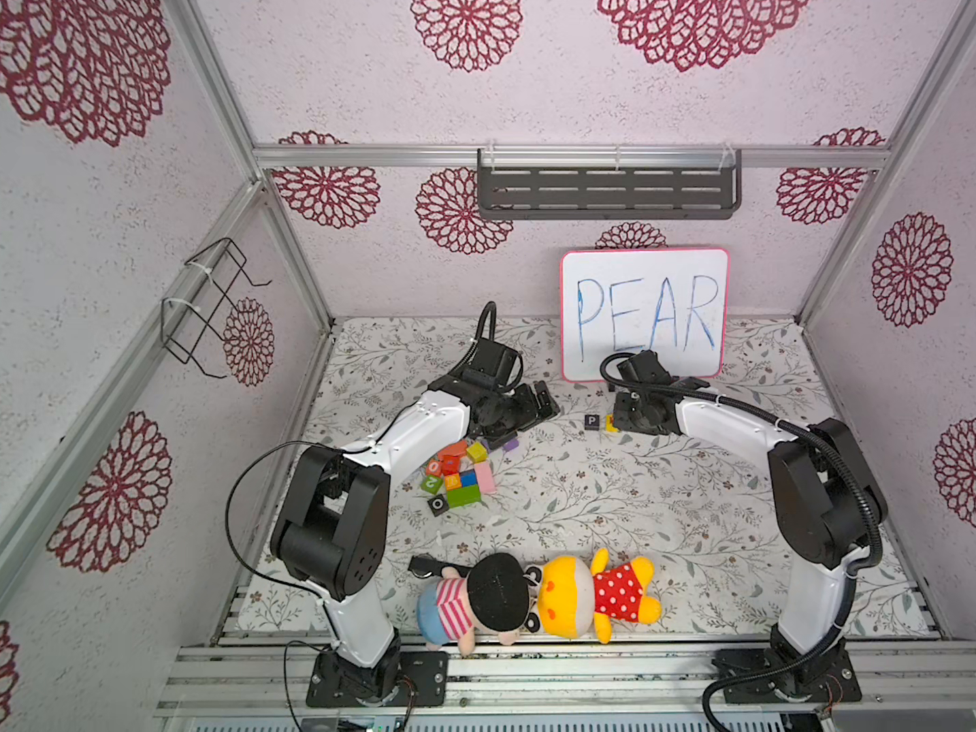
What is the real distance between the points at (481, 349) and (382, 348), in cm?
52.8
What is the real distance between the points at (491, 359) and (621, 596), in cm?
41.4
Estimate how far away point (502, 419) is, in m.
0.781
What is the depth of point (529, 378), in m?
1.128
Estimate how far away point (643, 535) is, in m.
0.897
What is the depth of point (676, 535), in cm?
90.0
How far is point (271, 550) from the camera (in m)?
0.495
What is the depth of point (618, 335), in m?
1.072
